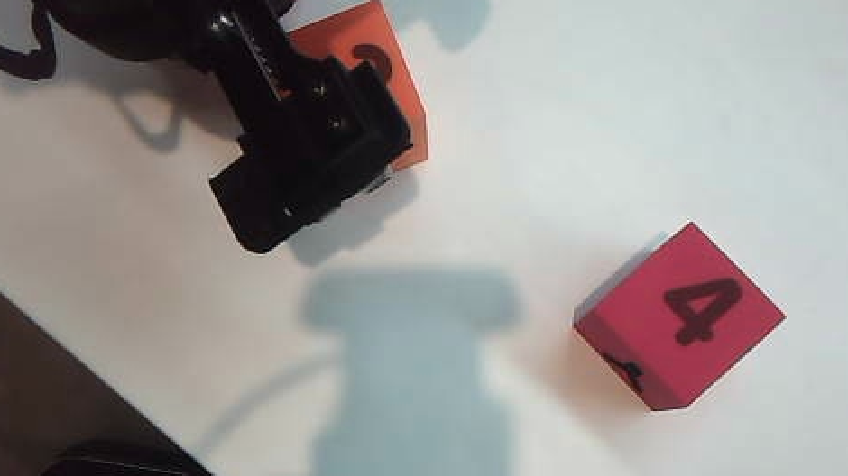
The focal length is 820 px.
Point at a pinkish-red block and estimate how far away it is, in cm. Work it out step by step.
Pixel: (688, 314)
Edge pixels: (634, 272), (726, 371)
Apparent span = √((726 - 634)² + (371 - 272)²) = 135 px
Physical span ≈ 4.9 cm
Depth = focal length · physical span / apparent span = 820 · 4.9 / 135 = 29.8 cm
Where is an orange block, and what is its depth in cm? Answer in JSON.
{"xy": [359, 35], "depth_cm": 31.8}
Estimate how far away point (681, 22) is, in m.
0.37
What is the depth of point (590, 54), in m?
0.37
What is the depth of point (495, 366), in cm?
35.4
